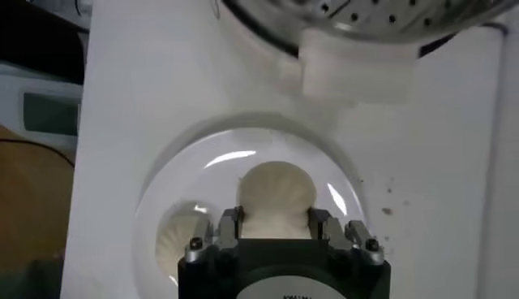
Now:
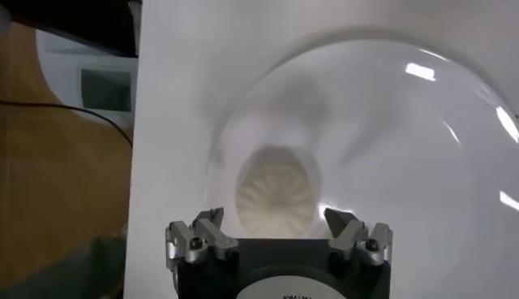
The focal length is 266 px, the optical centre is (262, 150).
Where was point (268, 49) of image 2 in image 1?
[186, 125]
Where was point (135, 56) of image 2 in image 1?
[84, 83]
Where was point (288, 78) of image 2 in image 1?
[198, 152]
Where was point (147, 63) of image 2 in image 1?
[86, 130]
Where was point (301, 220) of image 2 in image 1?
hidden
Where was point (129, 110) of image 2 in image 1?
[75, 134]
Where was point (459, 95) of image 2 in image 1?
[318, 169]
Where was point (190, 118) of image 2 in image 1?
[122, 176]
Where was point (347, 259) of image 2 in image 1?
on the gripper
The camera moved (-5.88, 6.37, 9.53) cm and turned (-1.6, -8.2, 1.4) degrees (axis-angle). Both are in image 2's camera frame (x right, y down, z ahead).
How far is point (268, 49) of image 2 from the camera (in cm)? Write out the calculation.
In image 1: (186, 125)
Lens distortion: small
Without the rotation = (186, 125) rotated by (1.6, 8.2, -1.4) degrees = (225, 120)
Shift in y = 120 - 49 = 71 px
Pixels from centre = 120 - 150 = -30 px
Depth = (focal length × move down - pixels from centre × move ahead) / shift = (266 × 6.37 - (-30) × 9.53) / 71 = (1694.42 - (-285.9)) / 71 = 1980.32 / 71 = 27.9 cm
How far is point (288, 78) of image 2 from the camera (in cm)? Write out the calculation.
In image 1: (198, 152)
Lens distortion: small
Without the rotation = (198, 152) rotated by (1.6, 8.2, -1.4) degrees = (237, 146)
Shift in y = 146 - 78 = 68 px
Pixels from centre = 146 - 150 = -4 px
Depth = (focal length × move down - pixels from centre × move ahead) / shift = (266 × 6.37 - (-4) × 9.53) / 68 = (1694.42 - (-38.12)) / 68 = 1732.54 / 68 = 25.5 cm
